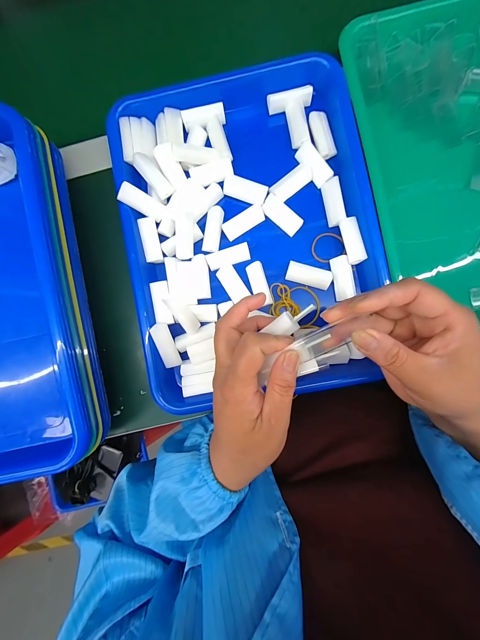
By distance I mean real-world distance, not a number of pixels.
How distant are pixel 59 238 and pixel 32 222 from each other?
0.02 metres

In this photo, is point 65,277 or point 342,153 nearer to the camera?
point 65,277

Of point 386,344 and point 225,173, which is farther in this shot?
point 225,173

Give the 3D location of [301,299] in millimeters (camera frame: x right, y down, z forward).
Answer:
(66, -21, 266)

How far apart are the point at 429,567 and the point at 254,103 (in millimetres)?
431

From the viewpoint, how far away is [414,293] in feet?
0.52

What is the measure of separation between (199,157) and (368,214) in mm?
184

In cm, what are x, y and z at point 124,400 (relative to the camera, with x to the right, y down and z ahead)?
(-13.0, 9.1, 28.3)

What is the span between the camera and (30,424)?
24.3 centimetres

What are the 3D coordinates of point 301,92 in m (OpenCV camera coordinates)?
(0.065, -0.237, 0.262)

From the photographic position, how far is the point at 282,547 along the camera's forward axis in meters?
0.18

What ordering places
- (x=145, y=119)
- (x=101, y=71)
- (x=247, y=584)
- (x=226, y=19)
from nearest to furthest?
(x=247, y=584), (x=145, y=119), (x=226, y=19), (x=101, y=71)

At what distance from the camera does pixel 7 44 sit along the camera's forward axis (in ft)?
3.10

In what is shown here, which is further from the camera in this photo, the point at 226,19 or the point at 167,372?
the point at 226,19

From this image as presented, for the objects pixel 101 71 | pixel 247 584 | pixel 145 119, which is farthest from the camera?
pixel 101 71

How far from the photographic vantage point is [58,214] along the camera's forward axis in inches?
9.53

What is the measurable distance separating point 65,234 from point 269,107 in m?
0.25

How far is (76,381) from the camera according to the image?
0.22 meters

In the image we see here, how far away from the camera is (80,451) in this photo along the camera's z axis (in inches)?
8.65

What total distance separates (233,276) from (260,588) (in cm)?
24.5

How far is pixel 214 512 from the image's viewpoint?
196 millimetres

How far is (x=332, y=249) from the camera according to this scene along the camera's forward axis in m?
0.27

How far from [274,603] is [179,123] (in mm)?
403
